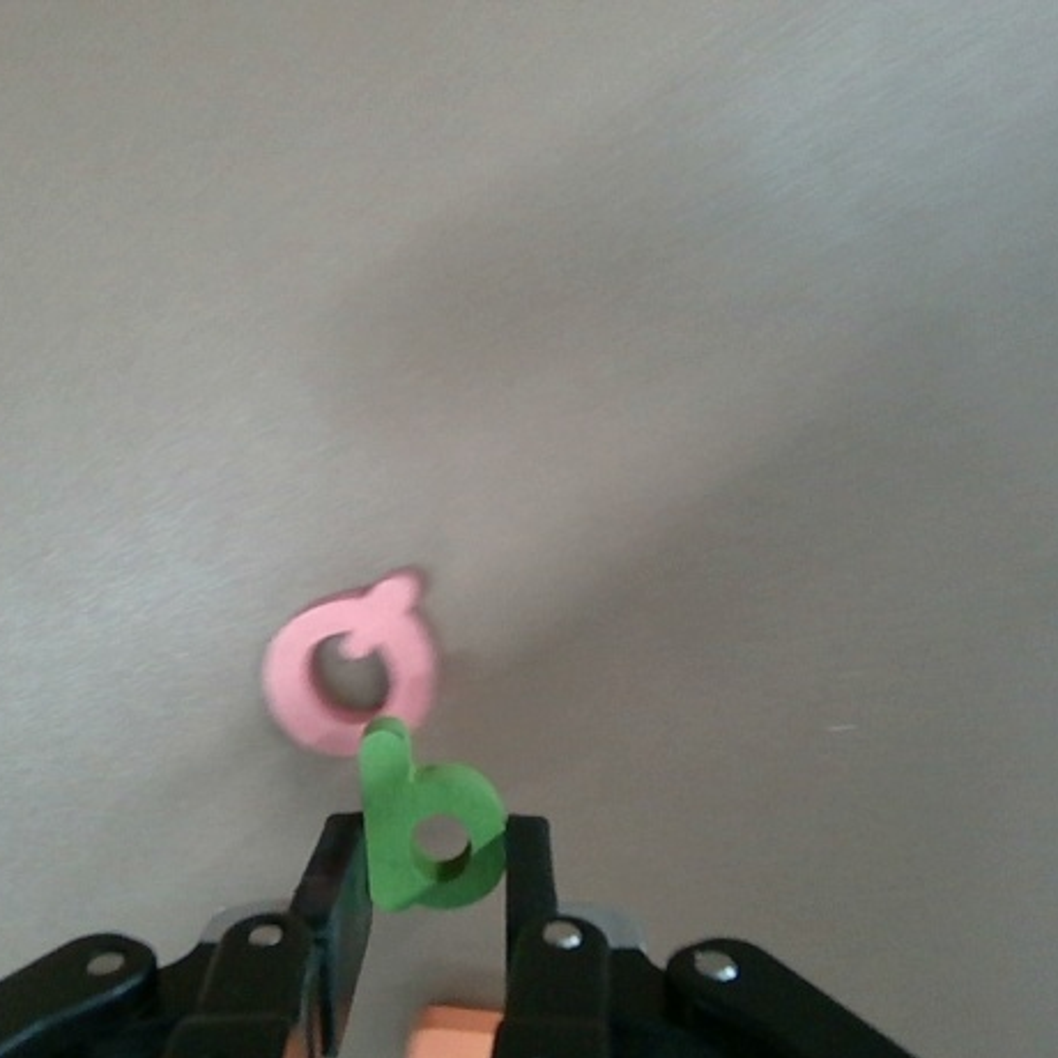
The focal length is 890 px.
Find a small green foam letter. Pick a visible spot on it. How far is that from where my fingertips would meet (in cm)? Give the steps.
Where the fingertips would meet: at (434, 898), depth: about 16.4 cm
Small green foam letter: at (403, 792), depth: about 14.9 cm
Forward = object depth - fingertip depth = 14.9 - 16.4 = -1.5 cm
Right of the fingertips: about -0.4 cm
Down from the fingertips: about -2.4 cm
Distance = sqrt(forward^2 + right^2 + down^2) = sqrt((-1.5)^2 + (-0.4)^2 + (-2.4)^2) = 2.9 cm
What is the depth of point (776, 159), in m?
0.171
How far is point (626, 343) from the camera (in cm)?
17.5
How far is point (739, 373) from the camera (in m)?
0.176
